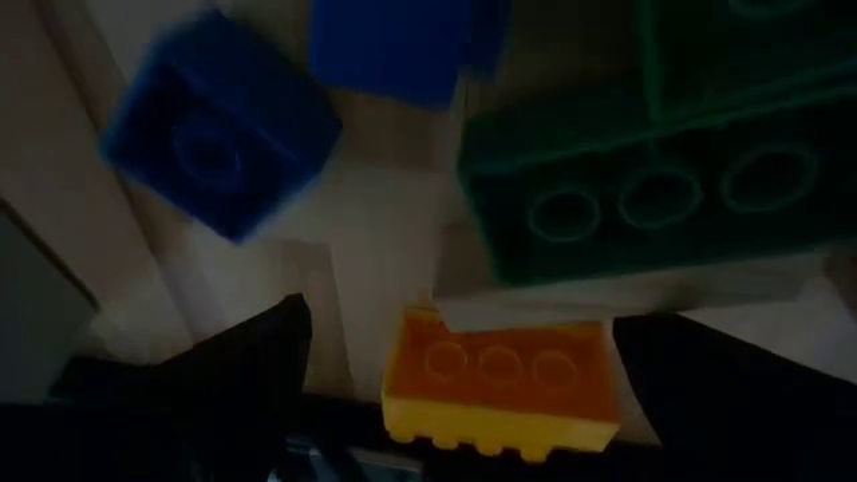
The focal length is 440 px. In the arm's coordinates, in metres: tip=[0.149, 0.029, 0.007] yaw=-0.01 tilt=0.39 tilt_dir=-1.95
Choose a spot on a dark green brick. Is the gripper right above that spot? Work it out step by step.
Dark green brick: pixel (670, 201)
Where the gripper would land: (477, 266)
Error right in the picture ≈ 0.031 m
Error up in the picture ≈ 0.044 m
Picture right, in the arm's axes = (cos(yaw), sin(yaw)) = (cos(-0.01), sin(-0.01)) = (1.000, -0.010)
Picture up, in the arm's axes = (-sin(yaw), cos(yaw)) = (0.010, 1.000)
Move = error right · picture right + error up · picture up = 0.031 · (1.000, -0.010) + 0.044 · (0.010, 1.000) = (0.031, 0.044) m
New position = tip + move = (0.149, 0.029) + (0.031, 0.044) = (0.180, 0.073) m
Length of the move = √(0.031² + 0.044²) = 0.054 m
Lined up (within 0.02 m)? 0.054 ≥ 0.02, so no
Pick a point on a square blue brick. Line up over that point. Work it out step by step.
Square blue brick: pixel (214, 127)
Where the gripper would land: (477, 266)
Error right in the picture ≈ -0.050 m
Error up in the picture ≈ 0.051 m
Picture right, in the arm's axes = (cos(yaw), sin(yaw)) = (cos(-0.01), sin(-0.01)) = (1.000, -0.010)
Picture up, in the arm's axes = (-sin(yaw), cos(yaw)) = (0.010, 1.000)
Move = error right · picture right + error up · picture up = -0.050 · (1.000, -0.010) + 0.051 · (0.010, 1.000) = (-0.049, 0.051) m
New position = tip + move = (0.149, 0.029) + (-0.049, 0.051) = (0.100, 0.080) m
Length of the move = √((-0.049)² + 0.051²) = 0.071 m
Lined up before moving (within 0.02 m)? 0.071 ≥ 0.02, so no
